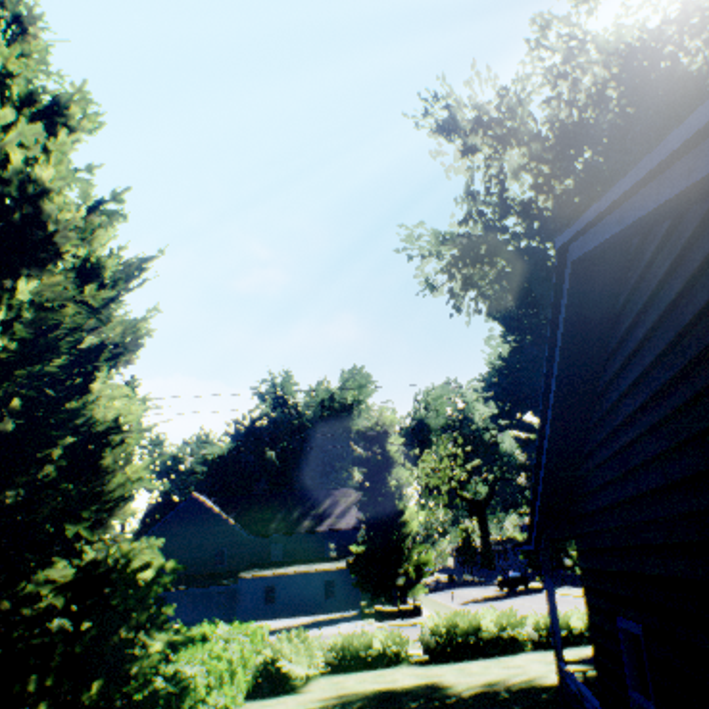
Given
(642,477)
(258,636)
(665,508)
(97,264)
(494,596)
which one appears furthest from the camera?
(494,596)

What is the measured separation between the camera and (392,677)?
19534 mm

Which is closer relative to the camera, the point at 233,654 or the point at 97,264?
the point at 97,264

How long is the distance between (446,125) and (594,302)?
71.2 ft

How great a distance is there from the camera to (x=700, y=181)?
234 centimetres

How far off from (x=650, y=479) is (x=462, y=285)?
18.8 metres

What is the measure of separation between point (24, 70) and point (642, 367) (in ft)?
34.9

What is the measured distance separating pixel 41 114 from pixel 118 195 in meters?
1.85

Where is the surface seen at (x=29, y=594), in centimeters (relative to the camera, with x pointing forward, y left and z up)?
(916, 442, -335)

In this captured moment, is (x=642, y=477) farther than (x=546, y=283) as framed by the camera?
No

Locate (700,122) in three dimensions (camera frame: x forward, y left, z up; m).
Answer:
(2.06, -1.24, 0.83)

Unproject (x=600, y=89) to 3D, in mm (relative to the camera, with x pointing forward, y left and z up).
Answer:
(21836, -9200, 9790)

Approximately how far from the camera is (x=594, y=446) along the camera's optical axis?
6870 millimetres

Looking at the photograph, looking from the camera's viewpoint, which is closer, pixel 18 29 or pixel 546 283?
pixel 18 29

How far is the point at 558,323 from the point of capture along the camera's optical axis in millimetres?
5597

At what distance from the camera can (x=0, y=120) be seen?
30.3 ft

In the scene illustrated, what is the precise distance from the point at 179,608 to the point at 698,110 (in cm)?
6203

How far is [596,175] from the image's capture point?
2079cm

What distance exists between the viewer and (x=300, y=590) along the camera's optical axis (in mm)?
52608

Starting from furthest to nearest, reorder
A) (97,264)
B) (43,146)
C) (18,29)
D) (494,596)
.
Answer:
(494,596) > (97,264) > (18,29) > (43,146)

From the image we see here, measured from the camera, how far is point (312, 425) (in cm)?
8020

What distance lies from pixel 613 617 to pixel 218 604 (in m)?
56.0

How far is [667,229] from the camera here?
157 inches
